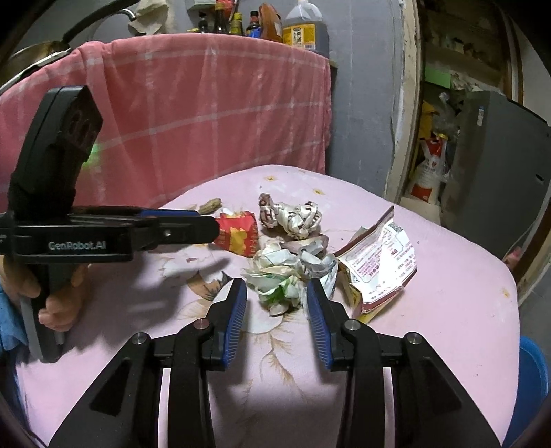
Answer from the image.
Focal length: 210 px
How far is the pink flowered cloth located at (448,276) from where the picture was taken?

14.9 centimetres

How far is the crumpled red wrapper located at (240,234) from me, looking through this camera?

17.1 centimetres

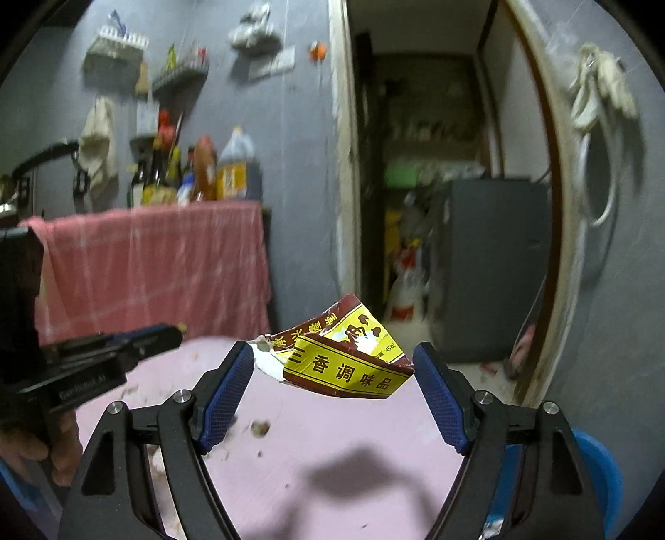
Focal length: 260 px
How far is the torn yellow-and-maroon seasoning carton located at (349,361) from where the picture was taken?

10.6 centimetres

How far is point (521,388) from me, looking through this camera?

72.5 centimetres

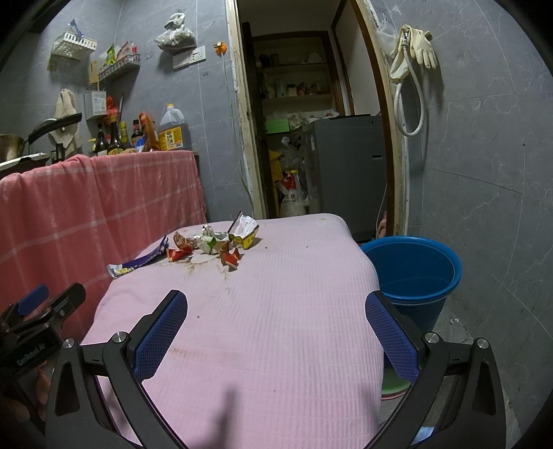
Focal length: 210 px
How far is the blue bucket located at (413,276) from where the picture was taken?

50.4 centimetres

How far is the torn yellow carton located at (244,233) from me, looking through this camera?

39.1 centimetres

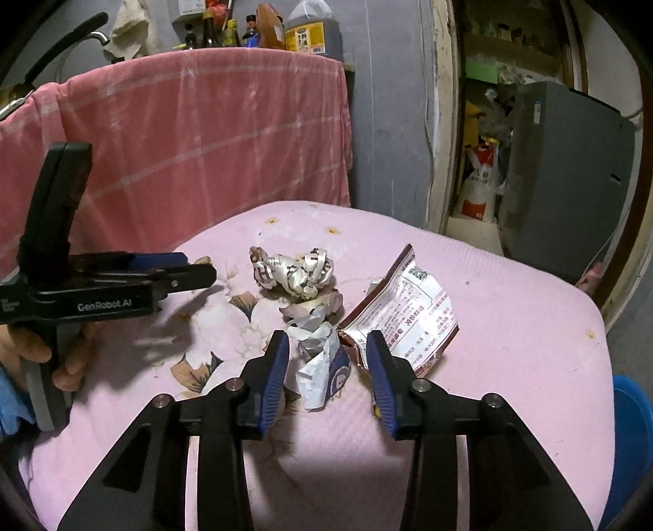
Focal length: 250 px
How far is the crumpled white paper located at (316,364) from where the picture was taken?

11.2 centimetres

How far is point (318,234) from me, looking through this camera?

25.2 centimetres

